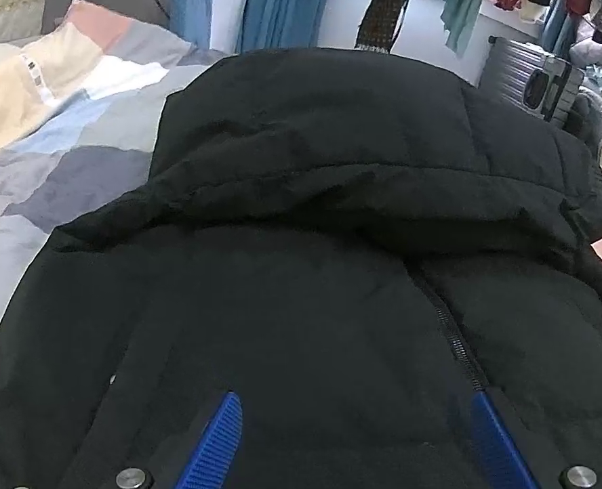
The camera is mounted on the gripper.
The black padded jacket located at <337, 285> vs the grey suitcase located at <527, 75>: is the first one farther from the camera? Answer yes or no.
no
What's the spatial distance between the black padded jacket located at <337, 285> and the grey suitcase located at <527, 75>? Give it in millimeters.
~1968 millimeters
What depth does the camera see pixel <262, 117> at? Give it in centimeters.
The camera is 31.5 centimeters from pixel <262, 117>.
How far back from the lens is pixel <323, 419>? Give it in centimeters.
Roughly 18.8 centimeters.
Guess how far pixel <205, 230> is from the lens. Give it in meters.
That's 0.319 meters.
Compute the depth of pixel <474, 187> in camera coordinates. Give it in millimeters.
318 millimeters.
